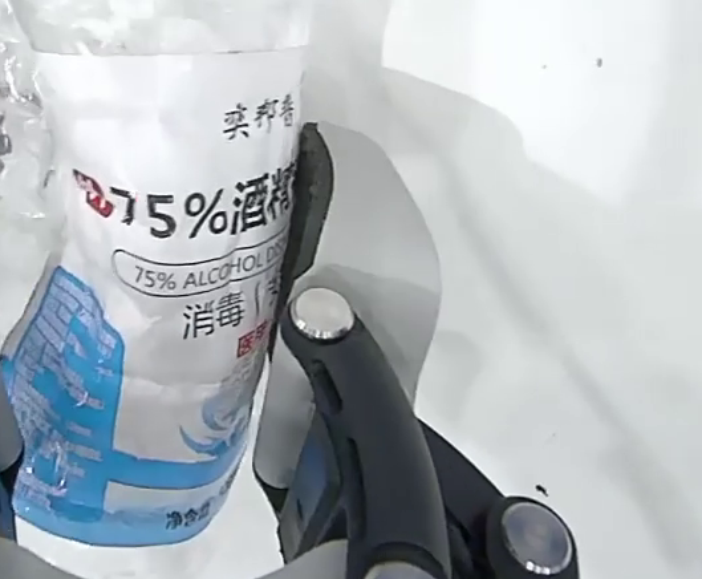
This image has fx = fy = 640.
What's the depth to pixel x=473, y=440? 152 millimetres
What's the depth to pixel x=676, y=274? 121 millimetres
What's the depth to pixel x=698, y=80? 107 millimetres
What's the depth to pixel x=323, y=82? 126 millimetres
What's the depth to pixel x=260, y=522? 190 millimetres
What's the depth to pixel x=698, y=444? 133 millimetres
